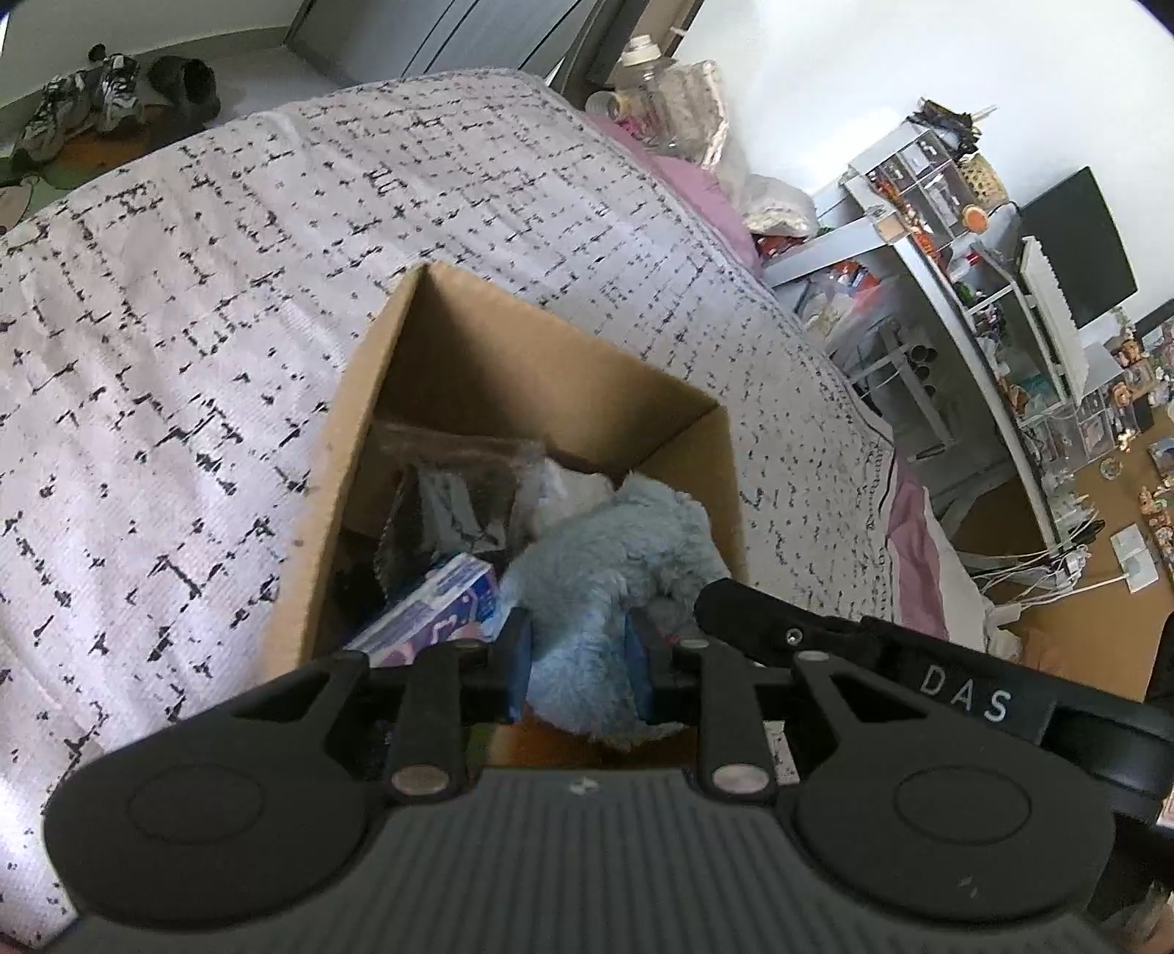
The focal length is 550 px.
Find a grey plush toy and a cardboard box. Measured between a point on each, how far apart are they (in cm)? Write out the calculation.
Grey plush toy: pixel (610, 573), depth ≈ 14.7 cm
Cardboard box: pixel (536, 382), depth ≈ 23.9 cm
Offset in the image plane ≈ 7.5 cm
Depth offset = 23.9 − 14.7 = 9.2 cm
Total distance = √(offset in the image plane² + depth offset²) = √(7.5² + 9.2²) = 11.9 cm
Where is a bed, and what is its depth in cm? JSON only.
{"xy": [184, 294], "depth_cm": 20.2}
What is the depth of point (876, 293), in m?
0.947
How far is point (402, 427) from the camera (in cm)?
21.9
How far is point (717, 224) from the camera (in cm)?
72.7
